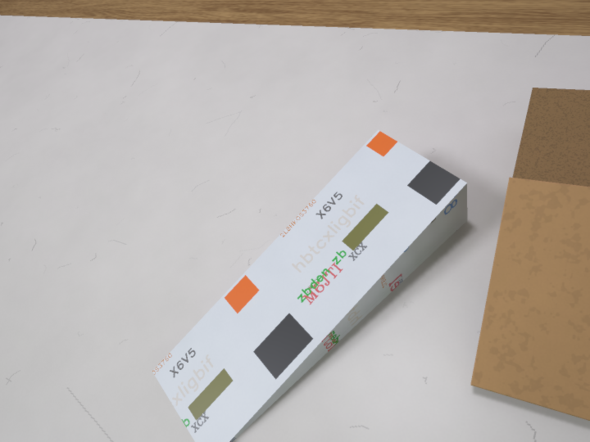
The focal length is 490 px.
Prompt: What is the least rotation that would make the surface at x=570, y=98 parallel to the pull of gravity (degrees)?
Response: 90°

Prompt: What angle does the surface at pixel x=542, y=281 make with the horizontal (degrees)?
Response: 31°

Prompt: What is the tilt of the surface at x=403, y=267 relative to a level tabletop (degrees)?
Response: 90°

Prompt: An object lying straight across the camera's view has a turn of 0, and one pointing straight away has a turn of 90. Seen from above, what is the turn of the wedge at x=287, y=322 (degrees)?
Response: 39°

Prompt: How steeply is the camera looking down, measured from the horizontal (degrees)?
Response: 52°

